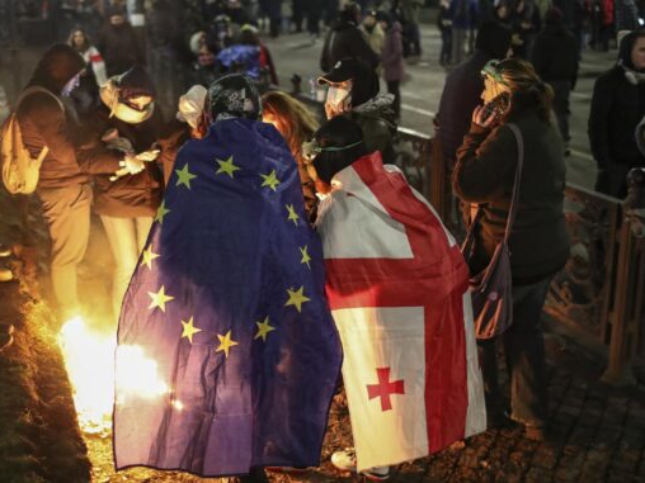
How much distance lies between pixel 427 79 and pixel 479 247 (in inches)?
672

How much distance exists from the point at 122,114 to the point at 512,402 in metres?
3.22

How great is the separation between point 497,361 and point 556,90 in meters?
7.54

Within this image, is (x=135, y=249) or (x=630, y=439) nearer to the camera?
(x=630, y=439)

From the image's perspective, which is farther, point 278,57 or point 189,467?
point 278,57

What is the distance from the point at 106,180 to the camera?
6610mm

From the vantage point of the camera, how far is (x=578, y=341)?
7044mm

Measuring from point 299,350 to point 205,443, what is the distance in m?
0.63

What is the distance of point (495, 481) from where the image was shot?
5231 millimetres

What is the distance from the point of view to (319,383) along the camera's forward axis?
460 centimetres

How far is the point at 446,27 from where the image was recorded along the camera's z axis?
25.0 m

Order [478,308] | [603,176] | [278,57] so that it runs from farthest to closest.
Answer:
[278,57]
[603,176]
[478,308]

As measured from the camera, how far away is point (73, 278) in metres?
7.14

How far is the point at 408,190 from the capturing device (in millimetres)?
4972

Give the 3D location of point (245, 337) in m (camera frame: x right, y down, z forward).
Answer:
(-0.36, 0.46, 4.41)

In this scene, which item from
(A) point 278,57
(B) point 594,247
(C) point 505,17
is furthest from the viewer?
(A) point 278,57

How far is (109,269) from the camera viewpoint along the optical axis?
8746 mm

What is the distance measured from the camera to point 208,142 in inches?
179

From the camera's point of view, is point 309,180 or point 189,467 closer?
point 189,467

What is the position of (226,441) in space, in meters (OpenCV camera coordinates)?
(-0.45, 0.95, 4.40)

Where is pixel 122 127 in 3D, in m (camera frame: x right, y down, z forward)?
(-1.40, -0.80, 6.51)

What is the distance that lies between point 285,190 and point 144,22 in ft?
54.1

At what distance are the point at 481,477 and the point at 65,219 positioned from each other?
11.5ft
